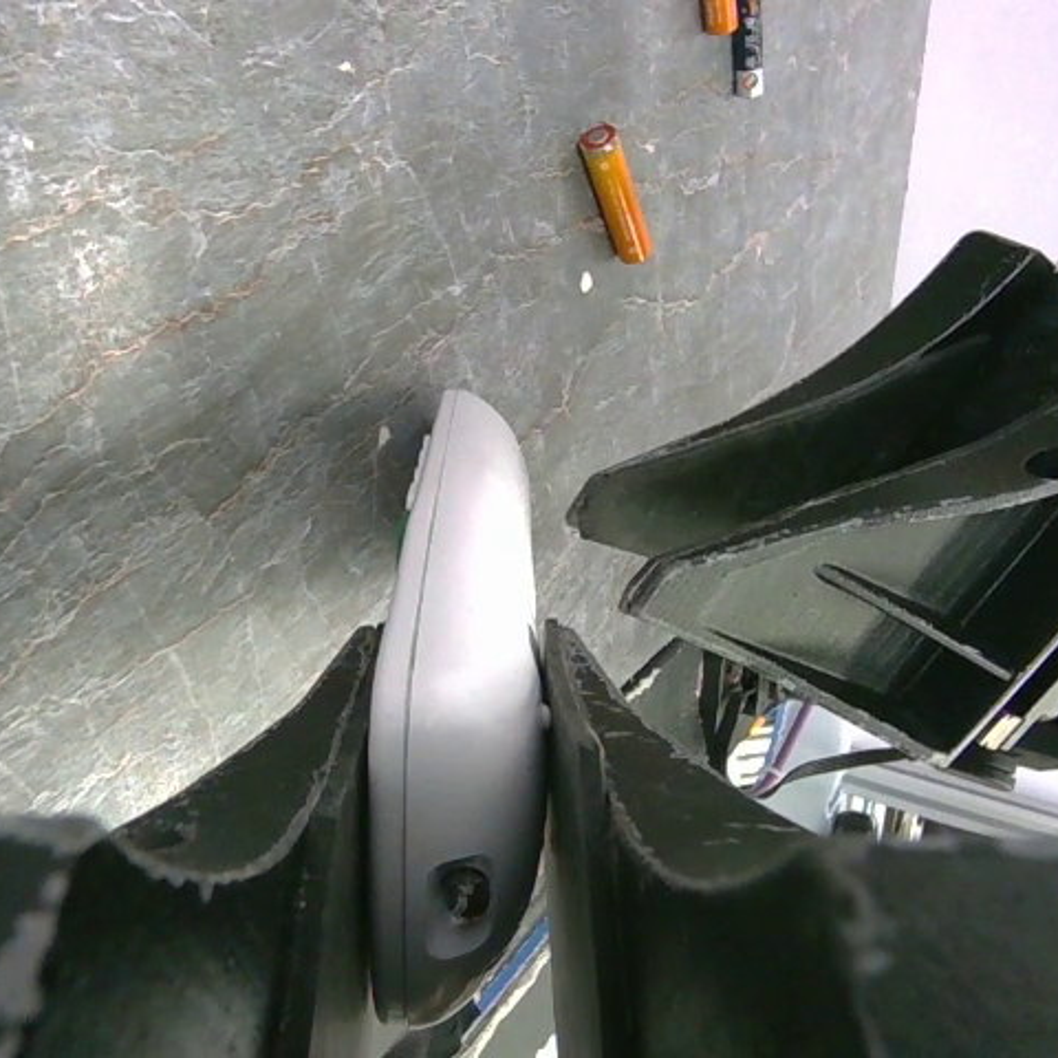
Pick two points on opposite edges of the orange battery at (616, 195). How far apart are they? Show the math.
Physical size ≈ 4.2 cm
Endpoints: (593, 126), (638, 262)
Size in pixels = √((638 − 593)² + (262 − 126)²) = 143 px
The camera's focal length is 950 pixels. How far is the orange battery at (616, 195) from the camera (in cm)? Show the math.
Distance from the camera = focal length × physical size / size in pixels = 950 × 4.2 / 143 = 27.9 cm
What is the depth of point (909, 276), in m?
0.69
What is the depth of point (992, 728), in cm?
20.4
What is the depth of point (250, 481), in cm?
17.7
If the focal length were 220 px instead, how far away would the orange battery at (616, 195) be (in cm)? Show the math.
Distance from the camera = focal length × physical size / size in pixels = 220 × 4.2 / 143 = 6.5 cm
